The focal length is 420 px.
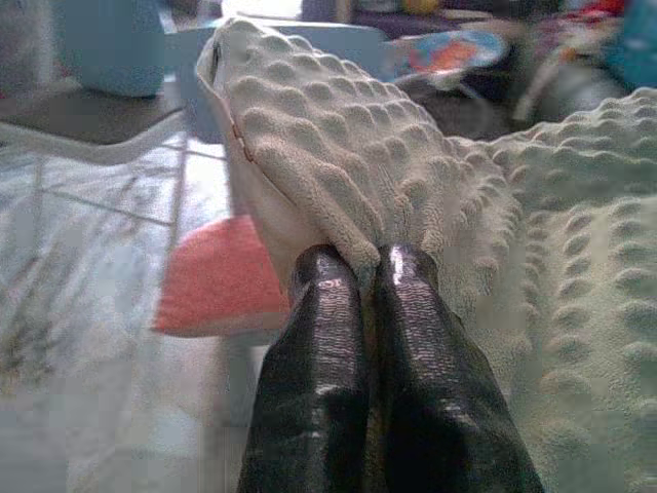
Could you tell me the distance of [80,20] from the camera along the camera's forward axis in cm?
88.1

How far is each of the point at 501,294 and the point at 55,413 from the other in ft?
3.17

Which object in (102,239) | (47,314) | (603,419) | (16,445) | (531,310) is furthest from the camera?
(102,239)

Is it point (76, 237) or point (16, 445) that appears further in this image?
point (76, 237)

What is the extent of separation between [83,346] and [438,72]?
132.5 cm

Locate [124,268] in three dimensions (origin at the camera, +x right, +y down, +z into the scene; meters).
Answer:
(-0.540, 0.058, 1.082)

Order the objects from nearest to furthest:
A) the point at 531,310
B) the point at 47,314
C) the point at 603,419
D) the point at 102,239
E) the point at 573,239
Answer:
the point at 603,419 < the point at 531,310 < the point at 573,239 < the point at 47,314 < the point at 102,239

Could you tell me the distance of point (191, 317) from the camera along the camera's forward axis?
1.755ft

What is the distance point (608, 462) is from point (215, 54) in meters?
0.17

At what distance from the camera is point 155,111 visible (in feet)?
2.89

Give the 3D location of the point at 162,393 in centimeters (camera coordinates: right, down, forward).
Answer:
(-34.6, 30.0, 84.8)

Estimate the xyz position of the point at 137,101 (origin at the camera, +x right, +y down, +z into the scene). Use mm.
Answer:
(-430, -317, 913)

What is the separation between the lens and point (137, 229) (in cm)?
119.0

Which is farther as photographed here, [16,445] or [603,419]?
[16,445]

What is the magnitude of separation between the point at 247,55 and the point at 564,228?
5.16 inches

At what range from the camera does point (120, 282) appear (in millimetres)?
1047

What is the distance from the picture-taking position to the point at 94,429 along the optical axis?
79.8 cm

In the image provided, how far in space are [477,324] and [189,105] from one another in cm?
68.4

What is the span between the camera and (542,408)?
0.09 meters

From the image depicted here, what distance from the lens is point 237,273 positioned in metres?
0.55

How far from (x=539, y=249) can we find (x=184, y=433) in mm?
826

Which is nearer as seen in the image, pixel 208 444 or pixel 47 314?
pixel 208 444

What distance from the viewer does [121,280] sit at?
1050 mm
